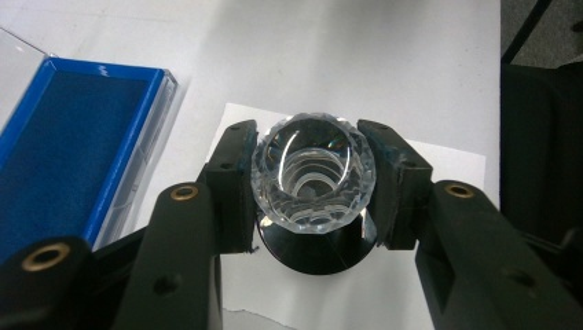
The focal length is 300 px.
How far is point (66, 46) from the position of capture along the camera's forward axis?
21.4 centimetres

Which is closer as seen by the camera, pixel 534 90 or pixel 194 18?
pixel 194 18

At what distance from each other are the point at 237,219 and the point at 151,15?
20.3 centimetres

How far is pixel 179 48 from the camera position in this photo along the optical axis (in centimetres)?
20.0

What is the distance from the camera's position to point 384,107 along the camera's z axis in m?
0.17

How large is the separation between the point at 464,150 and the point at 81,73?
0.745 ft

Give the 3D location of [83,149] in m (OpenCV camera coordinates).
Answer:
(-0.116, -0.009, 0.164)

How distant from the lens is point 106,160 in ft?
0.52

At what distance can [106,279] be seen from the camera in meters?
0.06

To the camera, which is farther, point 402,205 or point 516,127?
point 516,127

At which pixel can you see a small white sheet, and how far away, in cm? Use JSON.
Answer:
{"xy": [440, 172], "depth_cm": 15.1}

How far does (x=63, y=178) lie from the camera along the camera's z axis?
159 millimetres

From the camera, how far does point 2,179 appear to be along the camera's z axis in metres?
0.16

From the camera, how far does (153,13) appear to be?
0.705 ft

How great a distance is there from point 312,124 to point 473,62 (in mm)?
144

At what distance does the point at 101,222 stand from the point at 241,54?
0.13 meters

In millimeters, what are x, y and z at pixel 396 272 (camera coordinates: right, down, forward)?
(48, 50, 137)

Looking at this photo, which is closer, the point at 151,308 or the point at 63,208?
the point at 151,308
